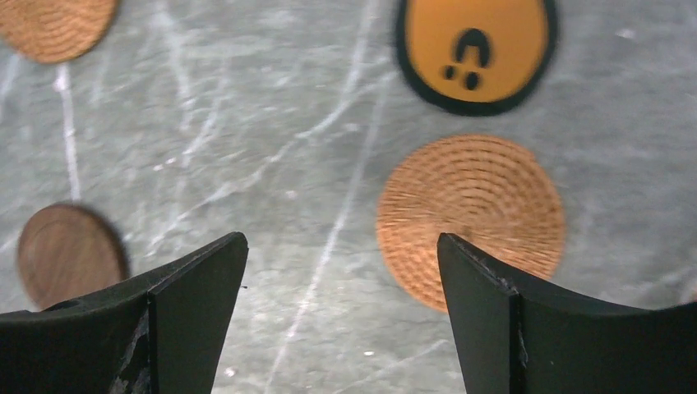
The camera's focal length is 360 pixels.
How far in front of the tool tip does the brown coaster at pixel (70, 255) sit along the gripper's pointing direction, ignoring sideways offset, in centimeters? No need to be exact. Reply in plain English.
Along where the gripper points, the separation between its tips and the brown coaster at pixel (70, 255) is 5 cm.
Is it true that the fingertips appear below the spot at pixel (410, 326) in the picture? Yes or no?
No.
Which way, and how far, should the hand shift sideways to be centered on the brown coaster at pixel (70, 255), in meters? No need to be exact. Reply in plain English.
To line the gripper up with the brown coaster at pixel (70, 255), it needs to move 0.20 m to the left.
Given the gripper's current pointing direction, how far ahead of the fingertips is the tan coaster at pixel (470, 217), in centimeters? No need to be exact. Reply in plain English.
Measured along the approach axis, the fingertips are short of the tan coaster at pixel (470, 217) by 3 cm.
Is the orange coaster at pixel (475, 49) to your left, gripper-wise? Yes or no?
No.
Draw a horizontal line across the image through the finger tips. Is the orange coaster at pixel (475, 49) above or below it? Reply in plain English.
In the image, the orange coaster at pixel (475, 49) is above the finger tips.
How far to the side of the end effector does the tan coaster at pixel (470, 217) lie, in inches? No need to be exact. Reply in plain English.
With respect to the gripper tips, the lateral displacement of the tan coaster at pixel (470, 217) is 3 in to the right.
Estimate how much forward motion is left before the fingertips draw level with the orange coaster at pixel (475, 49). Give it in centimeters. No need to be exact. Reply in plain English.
Only counting the approach direction, the orange coaster at pixel (475, 49) is forward of the fingertip plane by 9 cm.
